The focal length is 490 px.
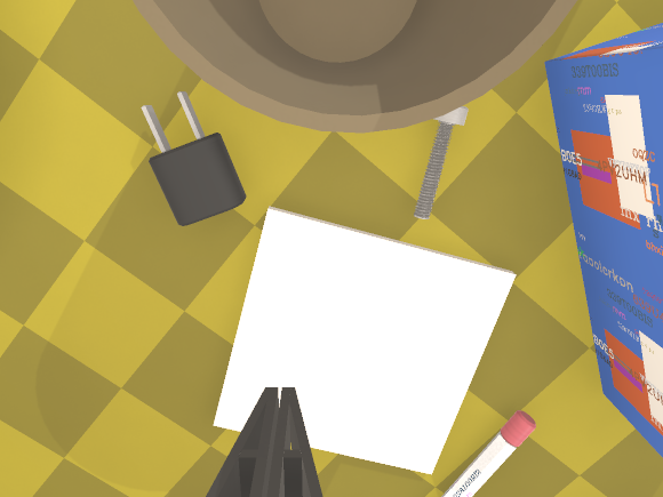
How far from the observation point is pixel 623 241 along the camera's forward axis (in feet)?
0.50

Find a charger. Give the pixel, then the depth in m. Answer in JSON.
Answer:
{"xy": [194, 171], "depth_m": 0.158}

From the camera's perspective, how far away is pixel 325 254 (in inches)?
7.13

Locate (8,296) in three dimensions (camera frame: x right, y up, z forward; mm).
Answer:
(-125, -19, 188)

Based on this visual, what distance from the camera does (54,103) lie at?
166mm

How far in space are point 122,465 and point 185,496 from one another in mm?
31

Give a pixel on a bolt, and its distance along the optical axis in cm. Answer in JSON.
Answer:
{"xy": [438, 160], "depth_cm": 16.7}

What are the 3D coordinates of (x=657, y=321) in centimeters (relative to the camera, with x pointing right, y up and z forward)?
(9.7, -2.2, 14.6)

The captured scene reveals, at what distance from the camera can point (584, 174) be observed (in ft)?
0.53

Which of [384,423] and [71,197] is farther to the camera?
[384,423]

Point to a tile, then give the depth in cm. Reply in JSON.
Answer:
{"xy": [361, 337], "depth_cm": 19.2}

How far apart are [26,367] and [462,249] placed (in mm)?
181

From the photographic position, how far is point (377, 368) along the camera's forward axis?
19.7cm

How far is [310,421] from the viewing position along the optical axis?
0.20 metres

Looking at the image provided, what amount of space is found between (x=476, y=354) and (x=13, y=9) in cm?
20.5

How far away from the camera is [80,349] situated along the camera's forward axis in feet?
0.64

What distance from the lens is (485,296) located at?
18.8 centimetres

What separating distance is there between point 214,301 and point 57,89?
0.09 meters
